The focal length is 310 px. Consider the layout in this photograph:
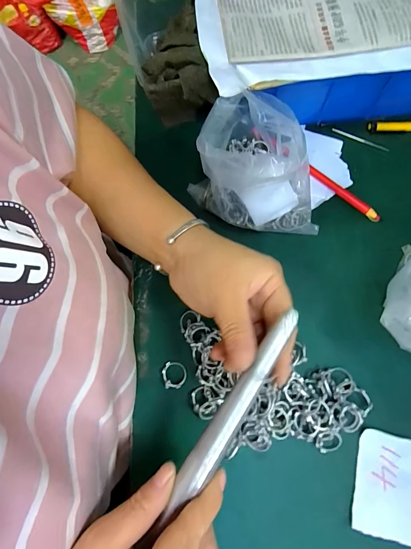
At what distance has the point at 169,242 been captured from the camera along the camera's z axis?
0.785 feet

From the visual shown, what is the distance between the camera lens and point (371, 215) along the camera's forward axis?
0.31m

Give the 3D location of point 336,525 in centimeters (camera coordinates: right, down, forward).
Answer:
(10.7, 19.9, 28.0)

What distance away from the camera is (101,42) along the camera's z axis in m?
1.26

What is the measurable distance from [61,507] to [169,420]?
114 millimetres

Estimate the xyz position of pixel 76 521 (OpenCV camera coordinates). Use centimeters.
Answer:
(-7.8, 14.7, 21.3)

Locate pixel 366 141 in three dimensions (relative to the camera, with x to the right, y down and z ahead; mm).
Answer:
(180, -151, 327)

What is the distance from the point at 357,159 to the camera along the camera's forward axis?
0.33 meters

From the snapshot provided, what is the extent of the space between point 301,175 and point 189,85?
14.8 centimetres

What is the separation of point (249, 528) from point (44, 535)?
6.68 inches

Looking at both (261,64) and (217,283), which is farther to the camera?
(261,64)

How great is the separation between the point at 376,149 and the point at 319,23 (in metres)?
0.14

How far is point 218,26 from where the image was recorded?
10.20 inches

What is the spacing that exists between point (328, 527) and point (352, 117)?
1.281 feet

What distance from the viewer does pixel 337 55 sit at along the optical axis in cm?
24.5

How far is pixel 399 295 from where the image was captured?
9.89 inches

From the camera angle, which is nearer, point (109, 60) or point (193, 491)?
point (193, 491)

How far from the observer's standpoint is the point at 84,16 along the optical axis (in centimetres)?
119.3

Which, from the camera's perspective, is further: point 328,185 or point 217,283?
point 328,185

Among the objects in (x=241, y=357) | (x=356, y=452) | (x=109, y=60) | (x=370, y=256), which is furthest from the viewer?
(x=109, y=60)

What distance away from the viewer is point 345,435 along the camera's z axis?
0.29 metres

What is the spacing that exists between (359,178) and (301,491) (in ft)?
0.99

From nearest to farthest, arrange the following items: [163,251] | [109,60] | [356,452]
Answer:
[163,251] < [356,452] < [109,60]
